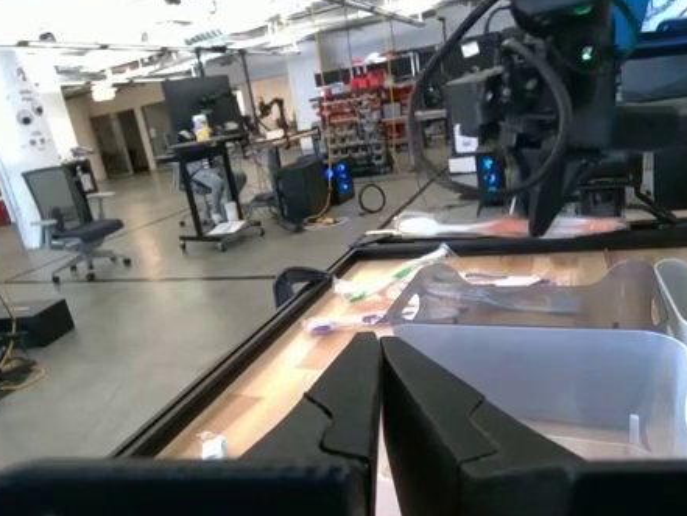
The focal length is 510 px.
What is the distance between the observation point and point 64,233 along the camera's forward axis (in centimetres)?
341.0

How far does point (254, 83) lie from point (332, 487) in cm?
548.4

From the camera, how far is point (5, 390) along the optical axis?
2332mm

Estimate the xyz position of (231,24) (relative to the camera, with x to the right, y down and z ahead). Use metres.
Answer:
(-1.091, -2.268, 4.882)

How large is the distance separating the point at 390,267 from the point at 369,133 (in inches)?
172.04

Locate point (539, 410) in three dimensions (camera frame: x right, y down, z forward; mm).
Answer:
(145, 113, 374)

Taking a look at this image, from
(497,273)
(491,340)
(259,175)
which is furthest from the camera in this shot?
(259,175)

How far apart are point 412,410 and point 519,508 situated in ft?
0.11

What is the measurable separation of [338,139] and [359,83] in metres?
0.57

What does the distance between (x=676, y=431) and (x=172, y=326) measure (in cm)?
267.9

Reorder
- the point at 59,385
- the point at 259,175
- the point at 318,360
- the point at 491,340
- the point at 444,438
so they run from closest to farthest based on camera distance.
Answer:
1. the point at 444,438
2. the point at 491,340
3. the point at 318,360
4. the point at 59,385
5. the point at 259,175

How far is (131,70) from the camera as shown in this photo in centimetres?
492.6

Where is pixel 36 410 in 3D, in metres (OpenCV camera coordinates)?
(-1.329, 0.661, 2.123)

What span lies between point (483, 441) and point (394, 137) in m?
5.17

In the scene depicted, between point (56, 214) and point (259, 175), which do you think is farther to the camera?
point (259, 175)

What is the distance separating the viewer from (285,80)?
516.3 centimetres

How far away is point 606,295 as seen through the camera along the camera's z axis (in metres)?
0.50

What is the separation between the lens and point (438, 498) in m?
0.07

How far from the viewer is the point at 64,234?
3.38 metres

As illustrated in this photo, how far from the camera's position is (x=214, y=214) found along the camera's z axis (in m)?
3.98

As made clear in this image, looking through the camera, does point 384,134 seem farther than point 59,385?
Yes

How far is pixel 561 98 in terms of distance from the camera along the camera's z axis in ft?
1.06
